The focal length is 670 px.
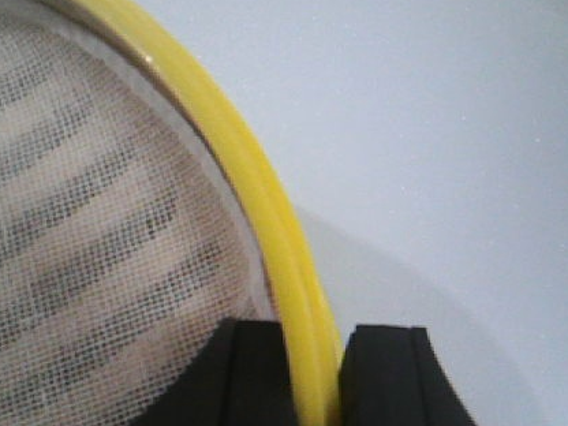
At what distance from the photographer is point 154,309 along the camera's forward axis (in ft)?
0.508

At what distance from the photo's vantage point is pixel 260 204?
0.113m

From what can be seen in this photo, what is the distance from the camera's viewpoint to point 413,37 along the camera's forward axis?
0.828 ft

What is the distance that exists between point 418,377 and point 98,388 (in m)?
0.083

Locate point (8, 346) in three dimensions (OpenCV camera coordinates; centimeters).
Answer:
(-6.4, 3.1, 16.1)

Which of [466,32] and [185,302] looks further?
[466,32]

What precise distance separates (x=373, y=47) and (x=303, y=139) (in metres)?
0.045

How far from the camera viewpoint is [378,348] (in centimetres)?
10.7

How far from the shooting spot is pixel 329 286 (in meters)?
0.231

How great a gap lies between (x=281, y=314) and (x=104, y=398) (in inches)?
2.59

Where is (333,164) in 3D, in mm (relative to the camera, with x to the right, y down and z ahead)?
(18, -18, 243)

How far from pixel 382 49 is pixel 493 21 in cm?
4.3

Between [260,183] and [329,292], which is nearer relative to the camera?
[260,183]

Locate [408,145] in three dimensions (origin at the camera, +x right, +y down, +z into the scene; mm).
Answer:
(46, -25, 242)

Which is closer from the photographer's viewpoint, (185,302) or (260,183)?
(260,183)

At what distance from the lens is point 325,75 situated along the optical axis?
252 millimetres

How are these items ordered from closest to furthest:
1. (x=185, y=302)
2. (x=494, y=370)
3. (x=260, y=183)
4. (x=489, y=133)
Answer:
(x=260, y=183), (x=185, y=302), (x=494, y=370), (x=489, y=133)

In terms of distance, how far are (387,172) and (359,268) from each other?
3.6 centimetres

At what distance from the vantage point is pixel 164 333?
0.153m

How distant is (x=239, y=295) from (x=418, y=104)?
4.97 inches

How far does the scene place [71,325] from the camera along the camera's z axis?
158mm

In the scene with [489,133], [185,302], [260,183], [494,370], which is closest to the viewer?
[260,183]

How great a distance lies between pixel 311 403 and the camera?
101mm
